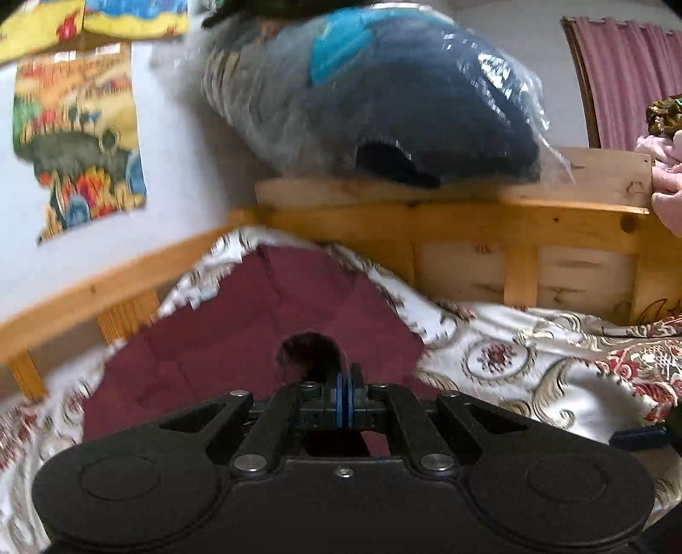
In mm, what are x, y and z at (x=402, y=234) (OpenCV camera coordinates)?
(83, -88, 456)

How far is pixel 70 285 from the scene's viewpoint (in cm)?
39.8

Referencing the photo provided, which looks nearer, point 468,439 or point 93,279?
point 468,439

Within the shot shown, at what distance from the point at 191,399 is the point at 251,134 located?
1.367 ft

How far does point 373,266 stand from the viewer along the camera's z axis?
482 mm

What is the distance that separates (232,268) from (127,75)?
1.541 feet

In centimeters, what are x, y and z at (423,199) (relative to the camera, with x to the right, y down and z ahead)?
(10.8, -13.2, 42.3)

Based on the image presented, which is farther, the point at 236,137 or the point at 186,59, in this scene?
the point at 236,137

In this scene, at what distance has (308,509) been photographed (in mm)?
47

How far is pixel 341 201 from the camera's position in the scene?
527 millimetres

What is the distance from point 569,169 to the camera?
23.6 centimetres

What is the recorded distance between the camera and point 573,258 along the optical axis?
1.128ft

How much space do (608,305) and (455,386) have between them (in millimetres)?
258

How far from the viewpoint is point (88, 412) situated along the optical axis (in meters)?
0.287

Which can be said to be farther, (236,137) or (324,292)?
(236,137)

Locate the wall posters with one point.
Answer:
(76,141)

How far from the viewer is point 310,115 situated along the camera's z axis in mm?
381

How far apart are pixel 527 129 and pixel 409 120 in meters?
0.126
